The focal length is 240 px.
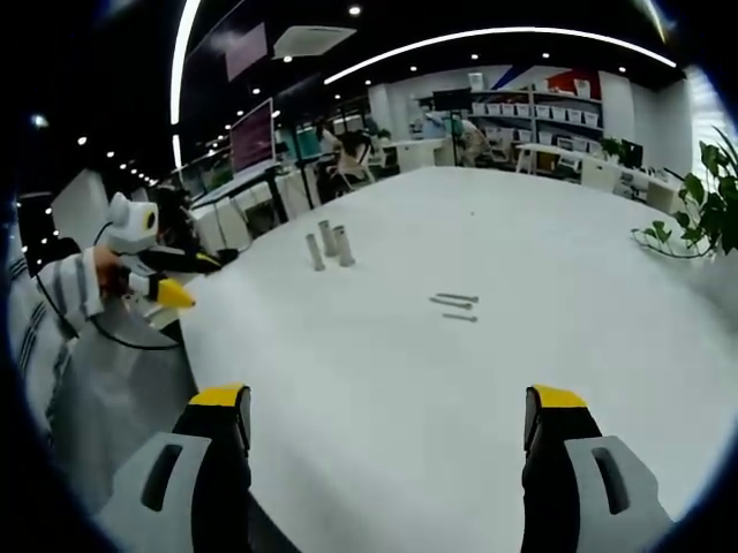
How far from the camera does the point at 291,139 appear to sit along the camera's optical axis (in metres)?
1.704

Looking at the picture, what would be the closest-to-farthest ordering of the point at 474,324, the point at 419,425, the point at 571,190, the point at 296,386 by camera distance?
the point at 419,425 → the point at 296,386 → the point at 474,324 → the point at 571,190

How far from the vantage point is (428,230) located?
0.464m

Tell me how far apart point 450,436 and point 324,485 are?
10.5 centimetres

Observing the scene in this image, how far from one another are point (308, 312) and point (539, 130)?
5397 millimetres

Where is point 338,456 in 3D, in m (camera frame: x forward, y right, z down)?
(0.155, -0.033, 0.138)

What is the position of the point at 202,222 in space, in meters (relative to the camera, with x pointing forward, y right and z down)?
(1.658, -1.542, -0.512)

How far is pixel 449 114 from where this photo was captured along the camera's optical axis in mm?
3507

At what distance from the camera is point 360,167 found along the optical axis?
2296 mm

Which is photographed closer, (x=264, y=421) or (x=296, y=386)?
(x=264, y=421)

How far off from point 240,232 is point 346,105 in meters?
4.789

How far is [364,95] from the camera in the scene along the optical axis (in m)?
4.739

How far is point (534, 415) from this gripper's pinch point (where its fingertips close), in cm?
7.9

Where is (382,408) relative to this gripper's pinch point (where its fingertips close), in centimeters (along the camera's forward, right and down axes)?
(6.3, -0.3, 4.6)

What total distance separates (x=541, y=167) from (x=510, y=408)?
5.081m

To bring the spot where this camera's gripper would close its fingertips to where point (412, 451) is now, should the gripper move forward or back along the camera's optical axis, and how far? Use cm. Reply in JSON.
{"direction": "forward", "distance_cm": 2.7}

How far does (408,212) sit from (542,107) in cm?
509.0

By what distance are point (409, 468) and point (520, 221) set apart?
1.605 ft

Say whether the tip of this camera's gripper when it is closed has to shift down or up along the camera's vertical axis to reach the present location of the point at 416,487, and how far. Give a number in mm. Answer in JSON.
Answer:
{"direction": "down", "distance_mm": 84}

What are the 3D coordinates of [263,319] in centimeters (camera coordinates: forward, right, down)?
(31.7, -16.7, 5.4)

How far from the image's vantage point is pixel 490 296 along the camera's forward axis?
280mm

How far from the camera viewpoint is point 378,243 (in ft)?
1.483

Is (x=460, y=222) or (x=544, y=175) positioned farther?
(x=544, y=175)

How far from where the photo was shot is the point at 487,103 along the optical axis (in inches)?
149.45

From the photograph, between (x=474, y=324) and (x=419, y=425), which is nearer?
(x=419, y=425)

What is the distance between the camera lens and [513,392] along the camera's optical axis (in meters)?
0.173

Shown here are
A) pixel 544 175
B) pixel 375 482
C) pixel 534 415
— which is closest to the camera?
pixel 534 415
